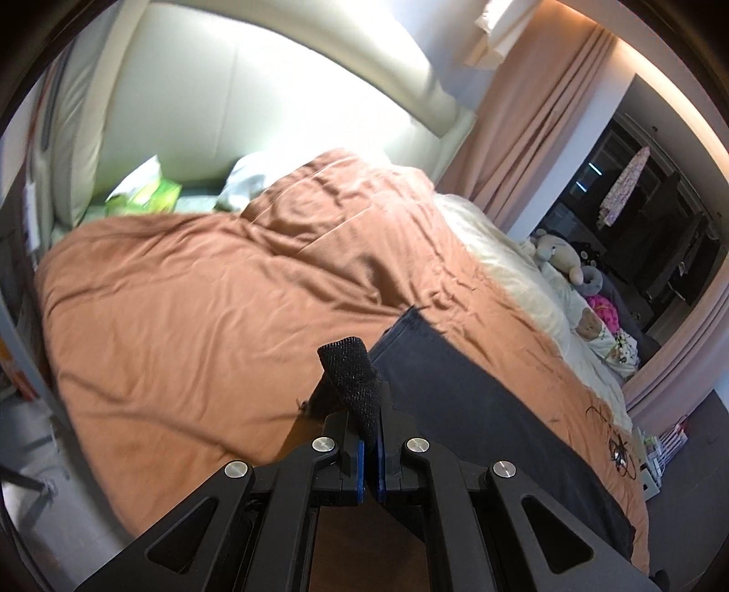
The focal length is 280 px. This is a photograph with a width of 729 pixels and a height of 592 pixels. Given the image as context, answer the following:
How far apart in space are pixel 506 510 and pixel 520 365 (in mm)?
666

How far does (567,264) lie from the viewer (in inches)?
51.19

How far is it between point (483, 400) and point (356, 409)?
0.455m

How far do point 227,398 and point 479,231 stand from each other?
1.125 m

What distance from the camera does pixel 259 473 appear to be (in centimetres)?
6.8

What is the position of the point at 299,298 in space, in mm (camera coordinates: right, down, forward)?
(-102, -26, 424)

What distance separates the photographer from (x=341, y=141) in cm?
71.4

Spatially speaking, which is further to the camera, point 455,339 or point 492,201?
point 492,201

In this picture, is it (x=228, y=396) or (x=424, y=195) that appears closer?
(x=228, y=396)

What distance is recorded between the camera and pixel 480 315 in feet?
2.306

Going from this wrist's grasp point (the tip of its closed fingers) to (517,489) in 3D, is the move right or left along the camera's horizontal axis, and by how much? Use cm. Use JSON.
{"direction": "right", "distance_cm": 4.0}

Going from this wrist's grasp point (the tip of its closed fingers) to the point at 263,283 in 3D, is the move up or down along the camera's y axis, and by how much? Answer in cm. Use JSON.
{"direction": "up", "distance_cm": 8.4}

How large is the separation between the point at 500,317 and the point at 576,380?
42.7 cm

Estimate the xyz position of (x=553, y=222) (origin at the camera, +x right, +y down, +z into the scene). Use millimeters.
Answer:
(1568, -778, 1872)

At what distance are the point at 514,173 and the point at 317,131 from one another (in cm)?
111.7

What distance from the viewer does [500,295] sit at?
863 millimetres

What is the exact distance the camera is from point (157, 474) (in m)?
0.159

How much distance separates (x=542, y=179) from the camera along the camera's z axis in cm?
116.7

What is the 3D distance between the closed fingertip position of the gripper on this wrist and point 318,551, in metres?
0.192

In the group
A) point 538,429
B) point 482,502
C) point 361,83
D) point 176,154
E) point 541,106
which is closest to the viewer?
point 482,502

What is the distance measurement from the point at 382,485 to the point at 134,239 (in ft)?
1.426

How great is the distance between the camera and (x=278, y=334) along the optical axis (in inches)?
13.97

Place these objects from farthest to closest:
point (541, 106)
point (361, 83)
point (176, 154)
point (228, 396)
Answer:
point (541, 106) → point (361, 83) → point (176, 154) → point (228, 396)

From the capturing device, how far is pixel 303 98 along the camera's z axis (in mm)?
502

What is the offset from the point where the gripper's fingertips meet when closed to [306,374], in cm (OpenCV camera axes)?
(-7.2, 3.7, 20.4)

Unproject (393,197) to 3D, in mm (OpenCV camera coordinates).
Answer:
(61, -261, 584)

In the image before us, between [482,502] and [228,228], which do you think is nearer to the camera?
[482,502]
